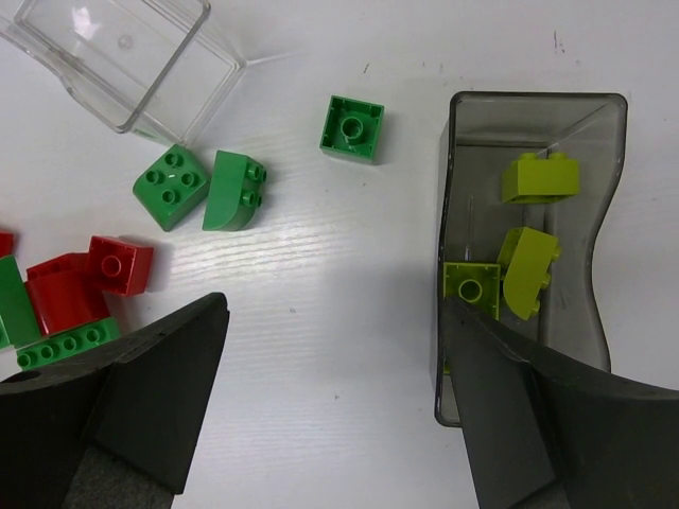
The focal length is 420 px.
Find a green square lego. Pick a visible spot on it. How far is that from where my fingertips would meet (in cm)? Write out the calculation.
Where the fingertips would meet: pixel (332, 305), depth: about 14.9 cm
Green square lego: pixel (352, 121), depth: about 24.6 cm
Forward = object depth - fingertip depth = 24.6 - 14.9 = 9.7 cm
Right of the fingertips: about 0.8 cm
Down from the fingertips: about -9.6 cm
Total distance = sqrt(forward^2 + right^2 + down^2) = sqrt(9.7^2 + 0.8^2 + (-9.6)^2) = 13.7 cm
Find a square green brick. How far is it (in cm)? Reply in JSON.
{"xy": [534, 180], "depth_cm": 22.2}
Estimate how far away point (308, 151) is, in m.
0.27
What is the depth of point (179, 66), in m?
0.27
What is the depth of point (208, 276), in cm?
27.4
